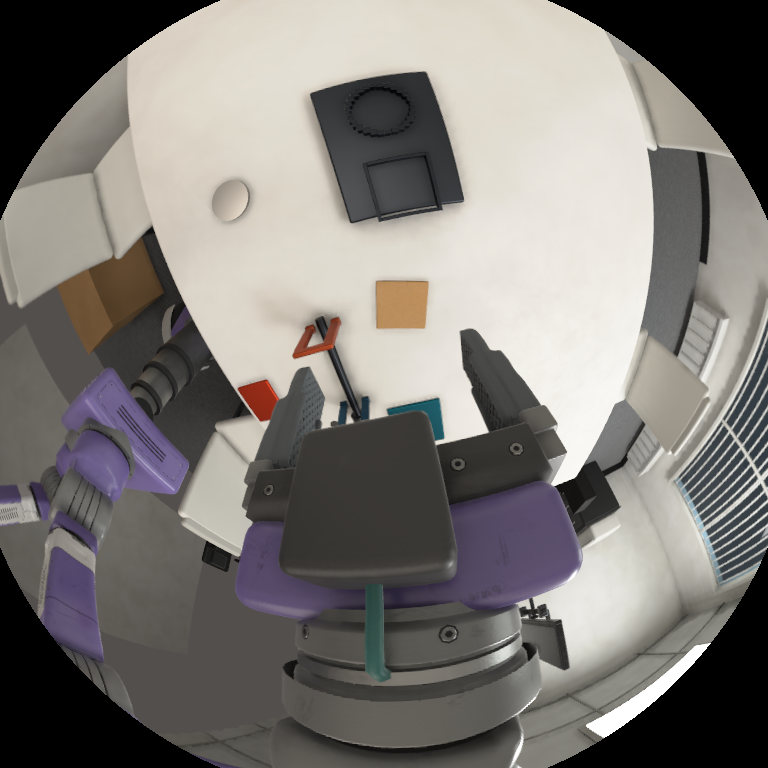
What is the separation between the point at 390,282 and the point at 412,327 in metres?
0.083

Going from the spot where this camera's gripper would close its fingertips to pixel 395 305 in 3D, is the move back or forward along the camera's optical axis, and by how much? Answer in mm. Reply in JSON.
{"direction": "forward", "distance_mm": 217}

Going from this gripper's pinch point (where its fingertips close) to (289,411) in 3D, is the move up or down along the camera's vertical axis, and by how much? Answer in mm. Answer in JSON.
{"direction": "down", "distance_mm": 25}

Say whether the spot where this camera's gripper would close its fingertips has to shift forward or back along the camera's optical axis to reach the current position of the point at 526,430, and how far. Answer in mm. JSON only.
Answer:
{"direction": "back", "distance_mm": 91}

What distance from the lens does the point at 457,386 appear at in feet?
1.583

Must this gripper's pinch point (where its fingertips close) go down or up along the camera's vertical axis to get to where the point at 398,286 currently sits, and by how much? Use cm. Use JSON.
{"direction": "up", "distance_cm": 13.4}

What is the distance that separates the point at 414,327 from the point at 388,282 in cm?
8.6

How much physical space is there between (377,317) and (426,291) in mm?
87

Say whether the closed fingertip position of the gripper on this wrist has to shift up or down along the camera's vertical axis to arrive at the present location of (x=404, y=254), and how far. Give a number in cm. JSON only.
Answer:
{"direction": "up", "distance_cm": 17.6}

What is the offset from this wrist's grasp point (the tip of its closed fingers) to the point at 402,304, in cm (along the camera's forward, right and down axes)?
(21.7, 2.6, -11.1)

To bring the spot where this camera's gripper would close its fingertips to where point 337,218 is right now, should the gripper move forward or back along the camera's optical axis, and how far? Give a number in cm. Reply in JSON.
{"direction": "forward", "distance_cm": 13.7}

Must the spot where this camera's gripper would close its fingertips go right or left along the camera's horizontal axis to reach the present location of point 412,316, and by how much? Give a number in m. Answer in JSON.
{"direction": "right", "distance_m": 0.043}

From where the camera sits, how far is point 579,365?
0.459 meters

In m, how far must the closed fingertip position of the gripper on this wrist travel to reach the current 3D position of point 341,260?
0.252

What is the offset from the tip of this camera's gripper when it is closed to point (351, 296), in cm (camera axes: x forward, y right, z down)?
(21.1, -5.2, -12.3)

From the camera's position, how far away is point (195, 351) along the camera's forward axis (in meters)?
0.646

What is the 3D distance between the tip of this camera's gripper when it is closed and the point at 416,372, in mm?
307

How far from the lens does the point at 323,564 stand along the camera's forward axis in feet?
0.107

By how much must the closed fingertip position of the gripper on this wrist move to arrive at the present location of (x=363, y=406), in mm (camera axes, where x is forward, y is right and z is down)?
(312, -41, 54)

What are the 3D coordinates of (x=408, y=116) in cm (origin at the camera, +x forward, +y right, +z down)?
(18.2, 3.0, -32.9)
